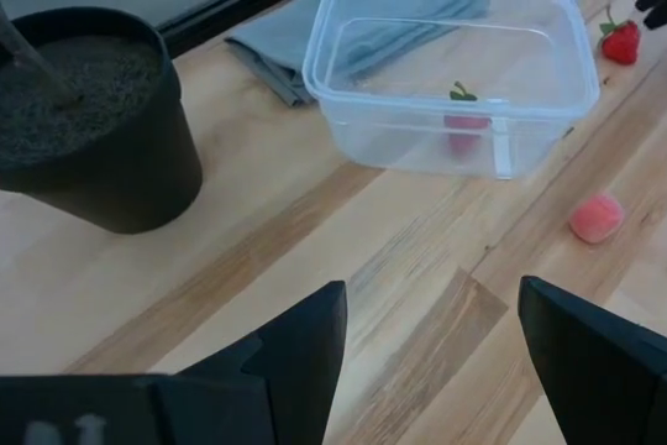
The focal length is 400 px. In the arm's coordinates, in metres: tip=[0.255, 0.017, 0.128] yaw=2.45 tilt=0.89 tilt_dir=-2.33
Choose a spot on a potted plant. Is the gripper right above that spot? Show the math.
Potted plant: pixel (95, 148)
Going straight down, the gripper lands at: (393, 384)
Offset right in the image: about -0.154 m
Offset up in the image: about 0.093 m
Image right, in the arm's axes = (cos(yaw), sin(yaw)) = (cos(2.45), sin(2.45)) = (-0.770, 0.638)
Image up, in the arm's axes = (-sin(yaw), cos(yaw)) = (-0.638, -0.770)
Move = offset right * image right + offset up * image up = -0.154 * (-0.770, 0.638) + 0.093 * (-0.638, -0.770) = (0.059, -0.170) m
Goal = tip + move = (0.255, 0.017) + (0.059, -0.170) = (0.314, -0.153) m
Length of the move = sqrt(0.059^2 + (-0.170)^2) = 0.180 m
Lined up (within 0.02 m)? 0.180 >= 0.02, so no
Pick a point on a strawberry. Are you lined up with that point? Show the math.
Strawberry: pixel (619, 42)
Going straight down, the gripper lands at: (393, 384)
Offset right in the image: about 0.199 m
Offset up in the image: about 0.282 m
Image right, in the arm's axes = (cos(yaw), sin(yaw)) = (cos(2.45), sin(2.45)) = (-0.770, 0.638)
Image up, in the arm's axes = (-sin(yaw), cos(yaw)) = (-0.638, -0.770)
Move = offset right * image right + offset up * image up = 0.199 * (-0.770, 0.638) + 0.282 * (-0.638, -0.770) = (-0.333, -0.090) m
Goal = tip + move = (0.255, 0.017) + (-0.333, -0.090) = (-0.078, -0.073) m
Length of the move = sqrt((-0.333)^2 + (-0.090)^2) = 0.345 m
Lined up (within 0.02 m)? 0.345 >= 0.02, so no
